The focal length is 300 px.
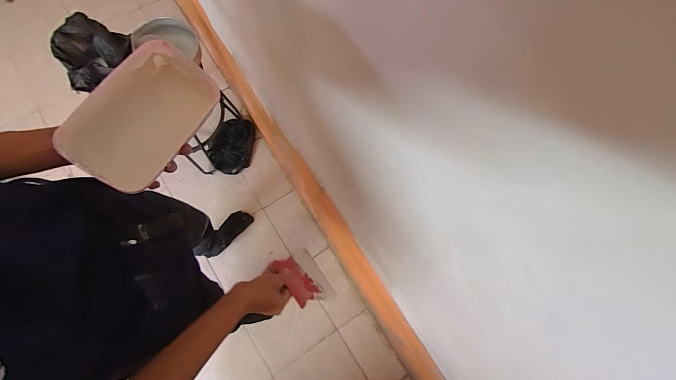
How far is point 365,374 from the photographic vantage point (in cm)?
123.0

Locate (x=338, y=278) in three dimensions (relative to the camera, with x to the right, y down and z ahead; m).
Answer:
(0.004, 0.369, 1.257)

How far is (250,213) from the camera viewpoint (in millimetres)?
1350

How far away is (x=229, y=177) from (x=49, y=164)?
984mm

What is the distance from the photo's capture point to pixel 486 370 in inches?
44.93

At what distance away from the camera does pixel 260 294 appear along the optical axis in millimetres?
498

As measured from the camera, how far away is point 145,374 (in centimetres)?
39.7

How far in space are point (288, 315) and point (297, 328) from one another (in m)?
0.066

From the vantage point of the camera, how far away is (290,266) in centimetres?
59.6

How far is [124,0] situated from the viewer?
158.9 centimetres

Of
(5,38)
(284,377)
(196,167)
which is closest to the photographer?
(284,377)

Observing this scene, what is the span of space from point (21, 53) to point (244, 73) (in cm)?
154.1

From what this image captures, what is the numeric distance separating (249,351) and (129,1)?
184.6cm

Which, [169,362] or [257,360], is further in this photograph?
[257,360]

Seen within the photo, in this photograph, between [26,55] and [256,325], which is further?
[26,55]

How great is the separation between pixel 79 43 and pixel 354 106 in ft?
3.171

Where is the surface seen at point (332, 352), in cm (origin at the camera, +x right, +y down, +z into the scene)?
(-2.3, 66.9, 123.9)

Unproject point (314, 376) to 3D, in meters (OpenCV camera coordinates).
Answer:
(-0.096, 0.758, 1.225)

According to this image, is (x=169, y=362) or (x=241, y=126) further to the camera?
(x=241, y=126)

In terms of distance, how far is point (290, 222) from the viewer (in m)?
1.356

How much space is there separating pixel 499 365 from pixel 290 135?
1.155 meters

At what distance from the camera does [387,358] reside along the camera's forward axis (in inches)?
48.70

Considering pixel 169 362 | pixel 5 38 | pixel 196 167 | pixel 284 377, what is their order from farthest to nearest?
1. pixel 5 38
2. pixel 196 167
3. pixel 284 377
4. pixel 169 362
